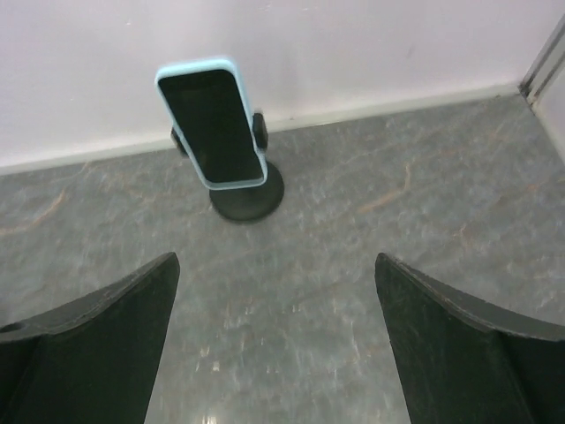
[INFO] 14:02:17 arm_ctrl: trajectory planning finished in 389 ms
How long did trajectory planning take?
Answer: Trajectory planning took 389 ms.
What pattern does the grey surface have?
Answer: It has a marbled look with a few brownish veins.
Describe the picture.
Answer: Two dark gripper fingers point toward a phone with a light blue edge, held on a round black stand on a grey marbled surface by a pale wall.
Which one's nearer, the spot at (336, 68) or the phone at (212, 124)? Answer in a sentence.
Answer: The closer one is the phone at (212, 124).
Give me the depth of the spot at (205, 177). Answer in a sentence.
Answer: That's 383 millimetres.
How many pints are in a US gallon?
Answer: 8 pints
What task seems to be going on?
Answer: Reaching toward a propped-up phone
